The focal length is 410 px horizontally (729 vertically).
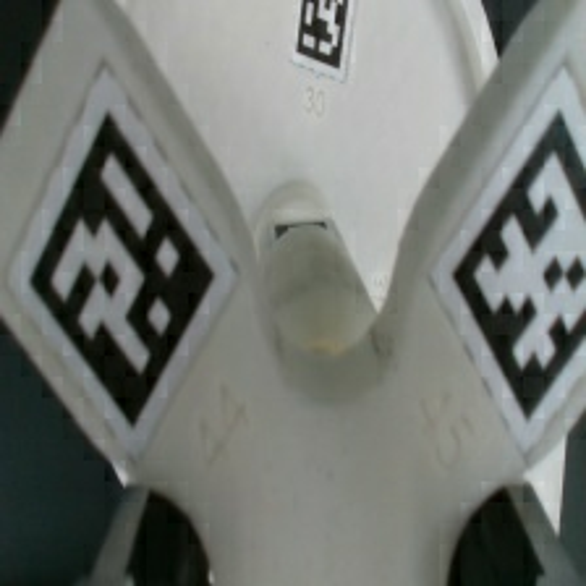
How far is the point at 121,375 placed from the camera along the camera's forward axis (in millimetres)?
63

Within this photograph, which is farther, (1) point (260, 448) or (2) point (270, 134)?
(2) point (270, 134)

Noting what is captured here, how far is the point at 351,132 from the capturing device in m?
0.19

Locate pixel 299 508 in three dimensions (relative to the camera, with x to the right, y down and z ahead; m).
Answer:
(0.000, 0.021, 0.069)

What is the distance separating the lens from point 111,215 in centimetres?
5.8

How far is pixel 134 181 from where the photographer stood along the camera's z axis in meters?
0.06

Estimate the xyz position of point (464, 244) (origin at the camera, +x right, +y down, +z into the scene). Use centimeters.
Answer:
(2.5, -0.4, 6.1)

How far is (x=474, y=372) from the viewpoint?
65mm

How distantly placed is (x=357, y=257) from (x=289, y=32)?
6.8 cm

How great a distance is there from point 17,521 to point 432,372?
0.23 m

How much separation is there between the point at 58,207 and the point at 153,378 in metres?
0.02

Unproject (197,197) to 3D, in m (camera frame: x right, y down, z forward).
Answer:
(-0.014, -0.007, 0.059)

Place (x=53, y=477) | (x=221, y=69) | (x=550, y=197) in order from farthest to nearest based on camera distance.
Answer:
(x=53, y=477) > (x=221, y=69) > (x=550, y=197)

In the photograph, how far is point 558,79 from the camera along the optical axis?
0.06 metres

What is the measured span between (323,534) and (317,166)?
0.447 ft

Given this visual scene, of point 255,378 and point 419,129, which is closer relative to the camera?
point 255,378

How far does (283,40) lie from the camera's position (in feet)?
0.60

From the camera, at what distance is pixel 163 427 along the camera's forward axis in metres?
0.07

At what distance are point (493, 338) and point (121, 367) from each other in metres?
0.06

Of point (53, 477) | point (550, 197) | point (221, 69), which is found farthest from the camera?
point (53, 477)

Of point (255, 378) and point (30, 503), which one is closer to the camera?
point (255, 378)

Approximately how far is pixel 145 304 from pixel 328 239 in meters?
0.09

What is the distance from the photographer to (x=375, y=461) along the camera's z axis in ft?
0.22
